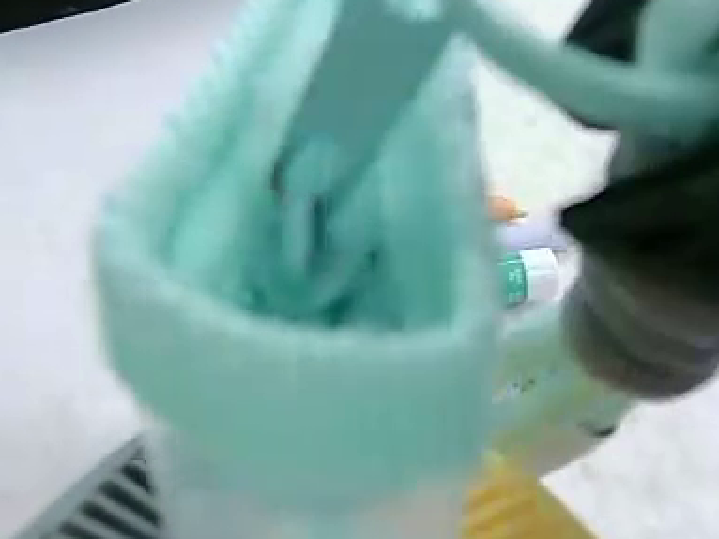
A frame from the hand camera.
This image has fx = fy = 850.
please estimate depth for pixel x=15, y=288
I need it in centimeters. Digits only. 35.0
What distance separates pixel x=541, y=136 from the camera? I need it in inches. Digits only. 15.7
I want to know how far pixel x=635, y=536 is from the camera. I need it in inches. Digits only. 10.5
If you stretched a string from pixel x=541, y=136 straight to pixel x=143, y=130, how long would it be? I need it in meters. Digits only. 0.195
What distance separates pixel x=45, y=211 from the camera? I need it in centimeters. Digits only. 38.1
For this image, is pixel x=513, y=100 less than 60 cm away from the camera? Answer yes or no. Yes.
